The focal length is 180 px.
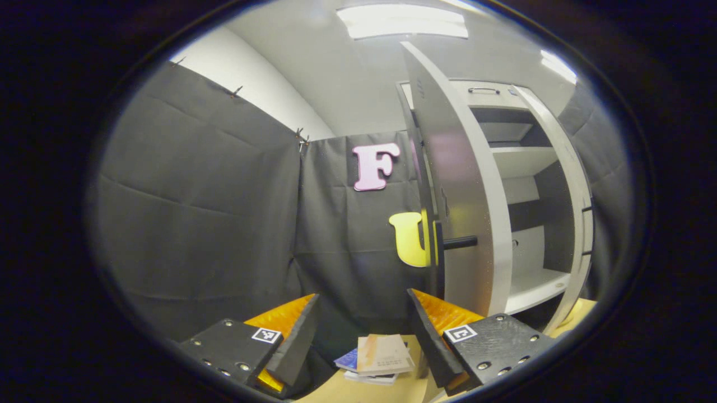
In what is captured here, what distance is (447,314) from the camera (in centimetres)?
8.3

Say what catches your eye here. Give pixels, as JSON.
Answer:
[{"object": "cabinet", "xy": [538, 168]}, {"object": "wooden table", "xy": [335, 391]}]

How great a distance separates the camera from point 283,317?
0.285ft

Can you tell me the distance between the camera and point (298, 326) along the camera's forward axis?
0.078 meters

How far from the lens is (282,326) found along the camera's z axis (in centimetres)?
7.4

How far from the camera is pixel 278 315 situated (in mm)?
87

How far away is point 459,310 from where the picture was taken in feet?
0.278
